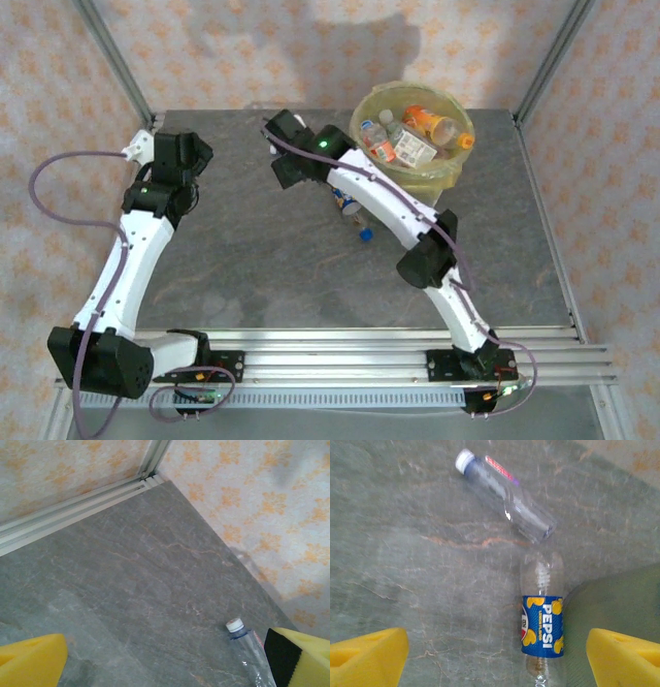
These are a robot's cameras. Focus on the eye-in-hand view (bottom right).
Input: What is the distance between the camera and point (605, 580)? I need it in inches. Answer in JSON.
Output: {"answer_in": 10.8}
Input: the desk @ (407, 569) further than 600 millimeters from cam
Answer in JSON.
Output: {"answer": false}
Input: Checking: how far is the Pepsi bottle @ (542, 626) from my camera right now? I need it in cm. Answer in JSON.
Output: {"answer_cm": 25.7}
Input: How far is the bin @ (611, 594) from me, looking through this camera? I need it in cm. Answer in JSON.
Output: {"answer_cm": 23.7}
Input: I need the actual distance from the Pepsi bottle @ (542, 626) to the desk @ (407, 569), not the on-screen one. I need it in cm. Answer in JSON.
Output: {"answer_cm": 20.5}
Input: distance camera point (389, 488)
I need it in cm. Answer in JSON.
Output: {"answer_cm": 30.9}
